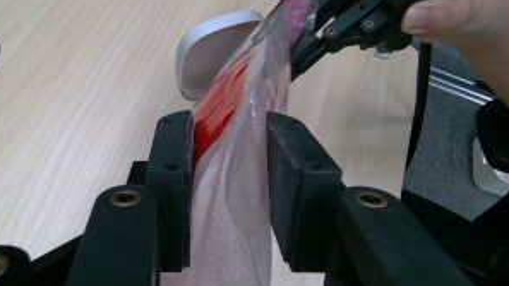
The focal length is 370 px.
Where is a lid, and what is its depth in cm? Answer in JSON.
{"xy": [208, 48], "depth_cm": 26.7}
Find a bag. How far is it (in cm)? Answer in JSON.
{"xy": [228, 221], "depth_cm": 9.7}
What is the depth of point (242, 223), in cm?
9.8
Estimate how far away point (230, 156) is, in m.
0.099
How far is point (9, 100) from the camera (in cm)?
41.8
